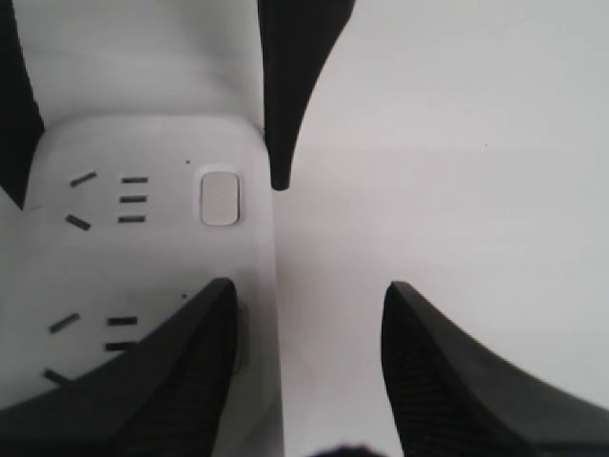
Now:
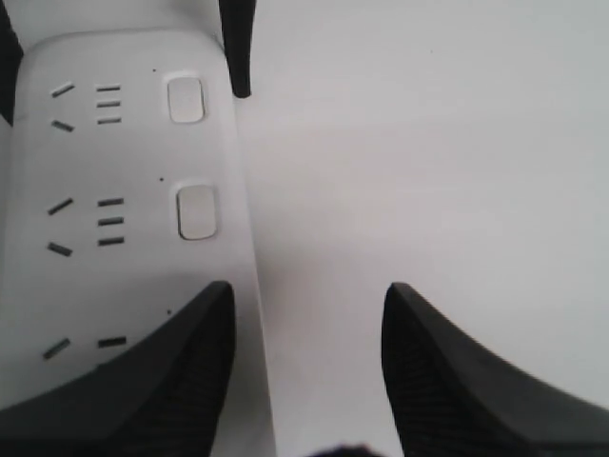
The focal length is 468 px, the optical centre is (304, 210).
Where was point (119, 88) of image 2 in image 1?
[146, 180]
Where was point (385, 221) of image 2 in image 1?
hidden
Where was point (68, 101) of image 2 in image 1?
[87, 192]
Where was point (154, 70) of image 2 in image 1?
[187, 162]
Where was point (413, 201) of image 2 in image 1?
[462, 322]
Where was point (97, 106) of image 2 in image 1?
[120, 200]
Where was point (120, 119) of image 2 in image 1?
[144, 217]
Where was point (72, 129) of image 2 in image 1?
[88, 226]
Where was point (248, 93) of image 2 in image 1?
[287, 186]
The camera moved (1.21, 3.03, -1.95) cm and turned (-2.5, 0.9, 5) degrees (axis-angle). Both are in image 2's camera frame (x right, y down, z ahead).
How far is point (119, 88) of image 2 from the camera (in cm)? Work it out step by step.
In image 1: (146, 180)
Lens distortion: small
With the camera's turn undone = (146, 180) rotated by (2.5, -0.9, -5) degrees = (134, 174)
Parallax in y = 174 - 88 = 86 px
Pixels from centre = 174 - 210 = -36 px
Depth = (focal length × move down - pixels from centre × move ahead) / parallax = (468 × 3.03 - (-36) × (-1.95)) / 86 = (1418.04 - 70.2) / 86 = 1347.84 / 86 = 15.7 cm
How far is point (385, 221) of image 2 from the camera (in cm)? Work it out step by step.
In image 1: hidden, so can't triangulate
Depth ≈ 18.0 cm
